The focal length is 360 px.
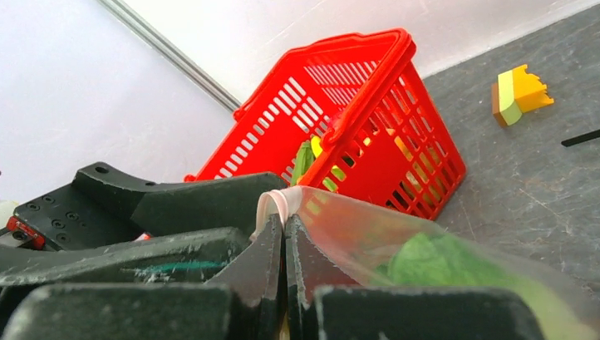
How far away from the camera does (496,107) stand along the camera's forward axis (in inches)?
20.43

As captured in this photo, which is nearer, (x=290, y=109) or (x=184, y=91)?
(x=290, y=109)

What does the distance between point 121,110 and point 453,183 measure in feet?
2.359

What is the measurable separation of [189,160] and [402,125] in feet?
2.071

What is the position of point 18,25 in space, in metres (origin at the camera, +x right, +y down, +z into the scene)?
(-0.571, -0.293, 0.712)

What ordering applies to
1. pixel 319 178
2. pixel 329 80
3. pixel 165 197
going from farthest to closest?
pixel 329 80 → pixel 319 178 → pixel 165 197

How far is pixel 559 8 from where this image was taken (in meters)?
0.583

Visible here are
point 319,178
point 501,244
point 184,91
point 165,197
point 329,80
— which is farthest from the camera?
point 184,91

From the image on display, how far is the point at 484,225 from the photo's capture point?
46.0 cm

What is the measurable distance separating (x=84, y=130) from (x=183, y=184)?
2.288ft

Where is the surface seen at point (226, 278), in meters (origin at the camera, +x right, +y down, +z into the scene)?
(-0.017, 0.025, 0.082)

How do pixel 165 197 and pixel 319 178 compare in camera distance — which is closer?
pixel 165 197

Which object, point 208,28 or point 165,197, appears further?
point 208,28

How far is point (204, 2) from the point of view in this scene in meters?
0.793

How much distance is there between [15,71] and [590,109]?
963 millimetres

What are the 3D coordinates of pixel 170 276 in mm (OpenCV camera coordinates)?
(-44, 36, 118)

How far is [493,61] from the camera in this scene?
2.050 ft

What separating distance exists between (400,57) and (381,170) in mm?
126

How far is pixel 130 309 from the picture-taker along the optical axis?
0.105ft

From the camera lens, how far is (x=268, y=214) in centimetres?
14.8

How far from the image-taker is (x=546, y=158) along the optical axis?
45.6 centimetres

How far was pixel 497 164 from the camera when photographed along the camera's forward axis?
50.0 cm

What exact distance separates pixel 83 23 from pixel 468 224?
34.60 inches
